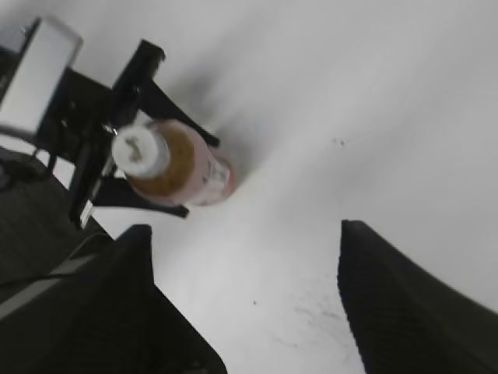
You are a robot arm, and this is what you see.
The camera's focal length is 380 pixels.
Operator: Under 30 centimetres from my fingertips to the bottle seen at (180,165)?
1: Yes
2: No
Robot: 1
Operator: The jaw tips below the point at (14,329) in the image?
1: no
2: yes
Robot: 1
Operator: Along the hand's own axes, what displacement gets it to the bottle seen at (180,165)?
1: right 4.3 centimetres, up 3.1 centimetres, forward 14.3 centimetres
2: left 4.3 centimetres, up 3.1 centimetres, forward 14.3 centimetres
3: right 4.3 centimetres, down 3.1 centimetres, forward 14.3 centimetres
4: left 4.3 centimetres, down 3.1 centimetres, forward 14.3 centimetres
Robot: 4
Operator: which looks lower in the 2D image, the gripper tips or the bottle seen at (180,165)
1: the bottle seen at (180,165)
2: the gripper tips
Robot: 2
